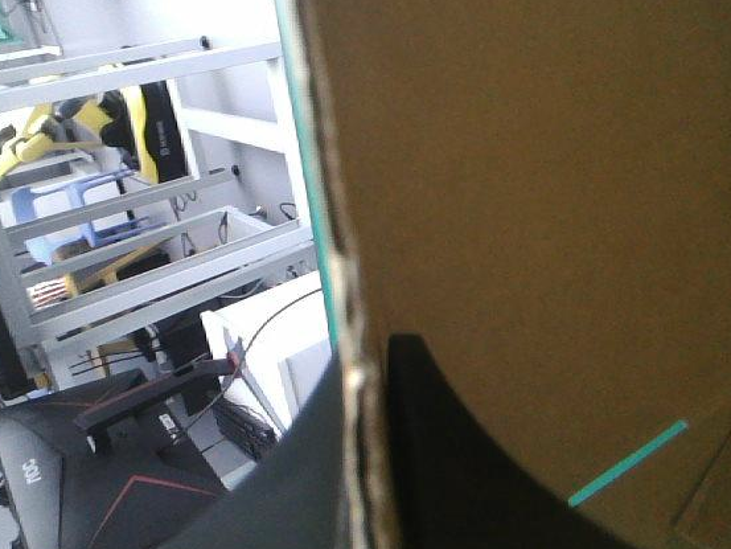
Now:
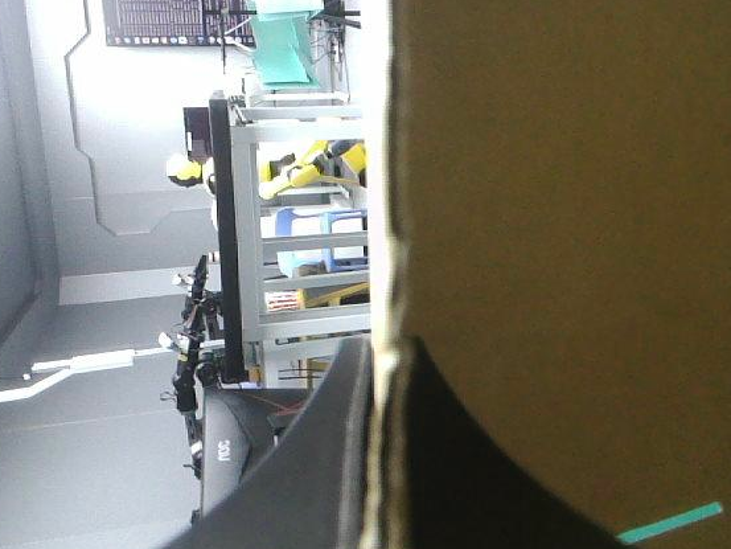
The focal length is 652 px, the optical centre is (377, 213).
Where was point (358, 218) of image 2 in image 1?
[112, 182]
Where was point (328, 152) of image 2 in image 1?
[56, 116]
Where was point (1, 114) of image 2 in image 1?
out of view
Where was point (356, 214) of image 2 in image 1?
[108, 179]
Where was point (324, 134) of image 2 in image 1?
[44, 96]
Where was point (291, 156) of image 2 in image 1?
[9, 128]
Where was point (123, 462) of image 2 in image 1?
out of view
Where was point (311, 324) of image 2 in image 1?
[92, 310]
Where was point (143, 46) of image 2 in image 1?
out of view
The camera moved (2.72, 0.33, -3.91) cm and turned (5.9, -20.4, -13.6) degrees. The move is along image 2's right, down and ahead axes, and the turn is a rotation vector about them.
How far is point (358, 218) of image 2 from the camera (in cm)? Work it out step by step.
Match in image 1: (112, 182)
Lens distortion: small
With the camera's turn undone = (112, 182) rotated by (-5.9, 20.4, 13.6) degrees = (362, 219)
Disparity in x = 362 - 358 = 4 px, too small to triangulate
Depth by eye ≈ 354.1 cm
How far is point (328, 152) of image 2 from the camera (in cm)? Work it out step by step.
Match in image 1: (56, 116)
Lens distortion: small
With the camera's turn undone = (56, 116) rotated by (-5.9, 20.4, 13.6) degrees = (331, 151)
Disparity in x = 331 - 328 = 3 px, too small to triangulate
Depth by eye ≈ 318.6 cm
